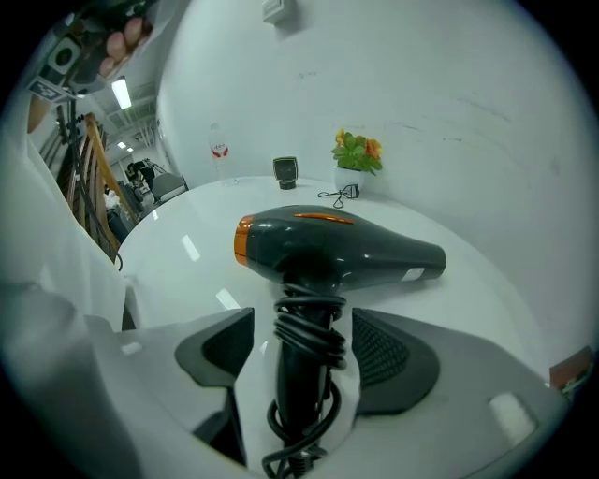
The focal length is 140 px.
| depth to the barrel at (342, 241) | 11.3 centimeters |
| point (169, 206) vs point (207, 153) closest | Point (169, 206) |
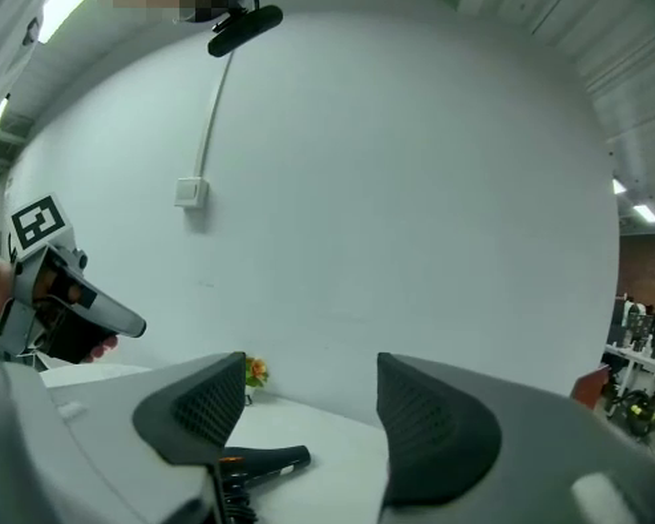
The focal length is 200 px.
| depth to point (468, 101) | 48.4 centimeters |
